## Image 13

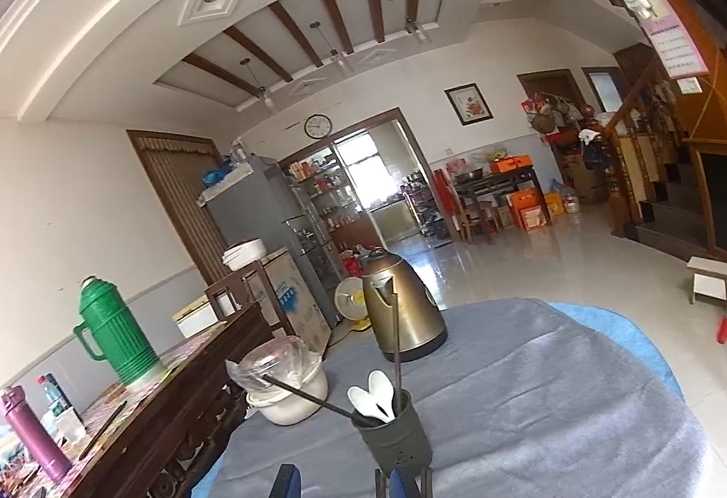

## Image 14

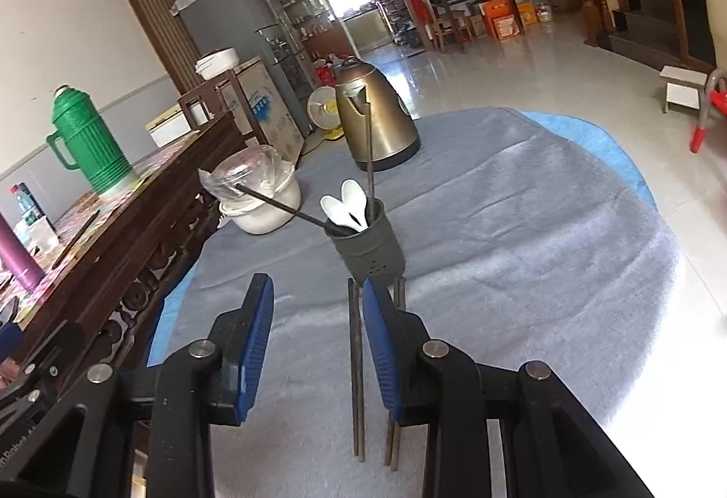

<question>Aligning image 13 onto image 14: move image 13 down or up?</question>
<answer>up</answer>
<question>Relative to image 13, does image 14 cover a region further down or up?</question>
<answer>down</answer>
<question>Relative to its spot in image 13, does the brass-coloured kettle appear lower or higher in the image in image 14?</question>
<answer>higher</answer>
